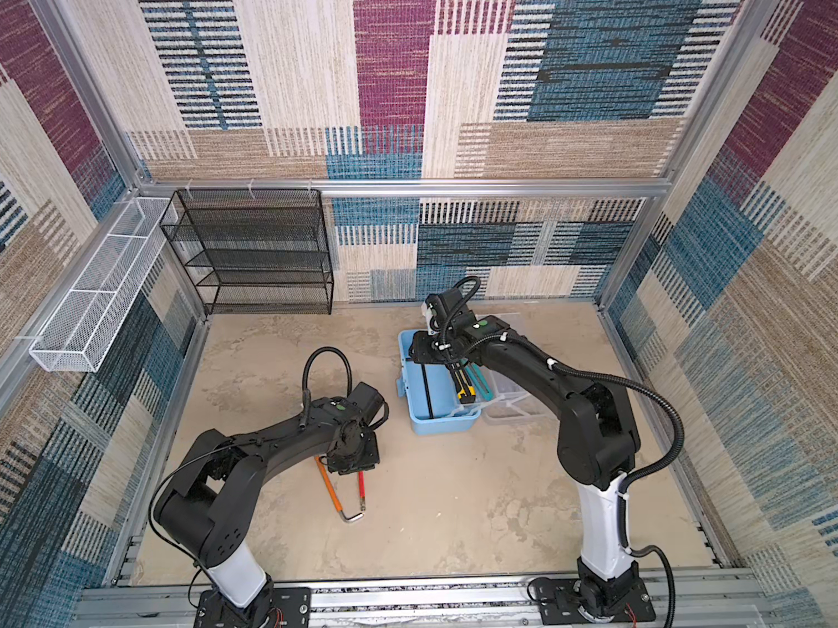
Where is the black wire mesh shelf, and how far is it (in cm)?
(240, 251), 112.5 cm
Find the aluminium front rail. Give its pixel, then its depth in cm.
(451, 623), 73.8 cm
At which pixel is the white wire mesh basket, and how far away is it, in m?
(136, 239), 0.899 m
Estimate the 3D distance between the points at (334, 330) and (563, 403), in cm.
75.6
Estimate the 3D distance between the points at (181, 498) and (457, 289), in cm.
53.7
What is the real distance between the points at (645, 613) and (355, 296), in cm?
97.2
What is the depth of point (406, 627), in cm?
73.9
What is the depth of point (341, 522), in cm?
84.9
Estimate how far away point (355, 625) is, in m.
0.735
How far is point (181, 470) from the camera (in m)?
0.485
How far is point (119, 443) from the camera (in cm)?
88.8
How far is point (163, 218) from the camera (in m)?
0.878
